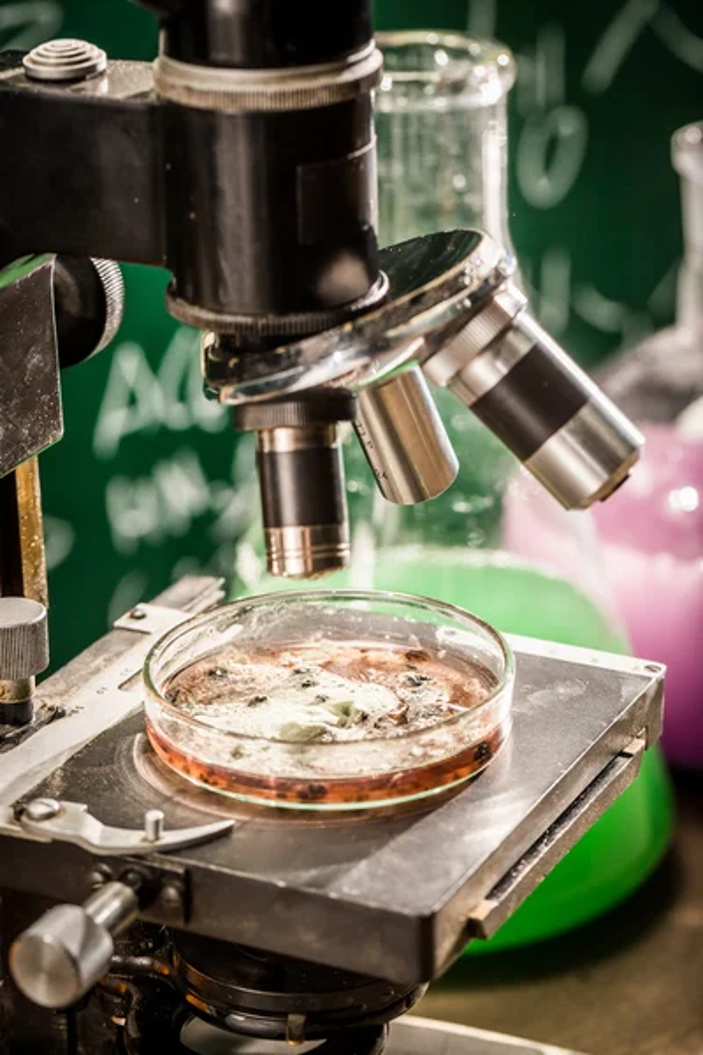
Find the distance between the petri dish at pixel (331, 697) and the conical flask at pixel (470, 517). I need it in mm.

212 mm

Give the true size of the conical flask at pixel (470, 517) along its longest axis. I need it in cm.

25.4 cm

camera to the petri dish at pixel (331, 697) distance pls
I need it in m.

0.623 m

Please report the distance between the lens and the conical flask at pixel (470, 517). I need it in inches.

32.6 in

